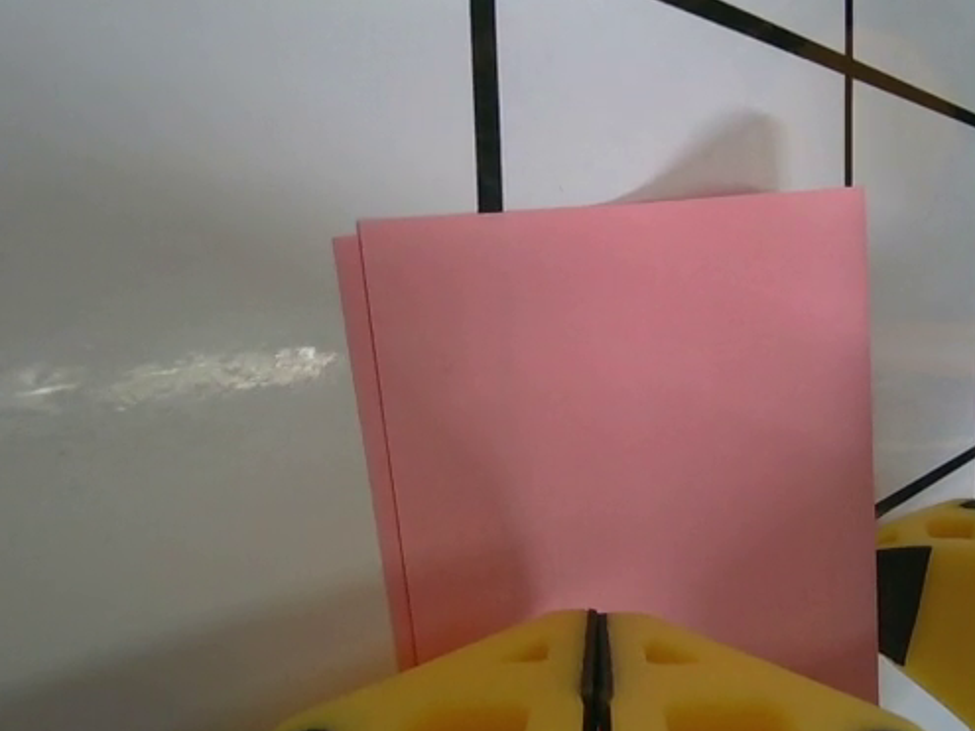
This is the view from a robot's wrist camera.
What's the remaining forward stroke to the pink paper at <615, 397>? approx. 1.1 in
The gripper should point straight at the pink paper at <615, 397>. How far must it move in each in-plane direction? right by 0.1 in, then up by 0.7 in
